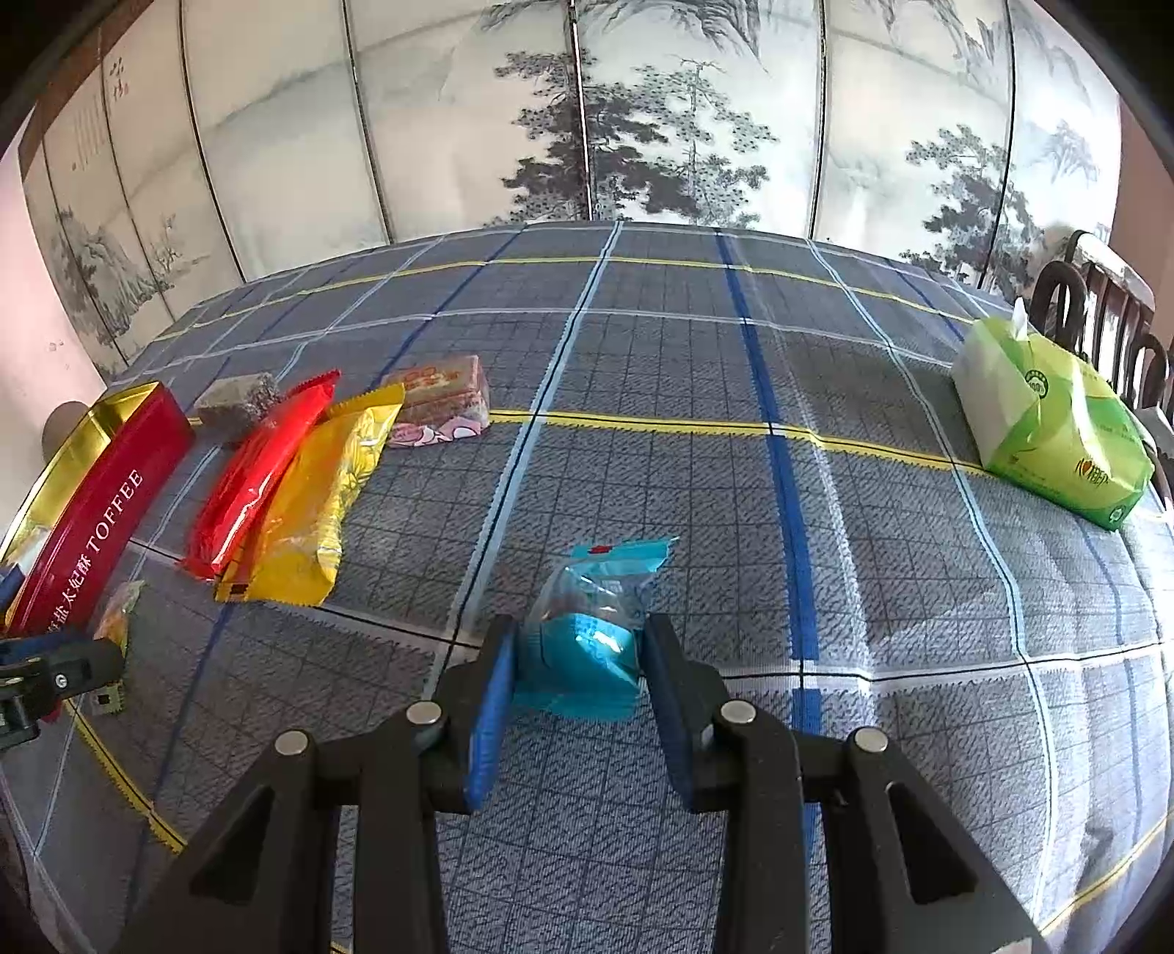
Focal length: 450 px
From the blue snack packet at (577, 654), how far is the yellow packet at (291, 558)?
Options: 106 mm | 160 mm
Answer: 106 mm
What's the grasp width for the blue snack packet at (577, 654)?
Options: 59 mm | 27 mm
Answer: 27 mm
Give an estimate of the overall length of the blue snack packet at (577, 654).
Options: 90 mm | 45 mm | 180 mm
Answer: 45 mm
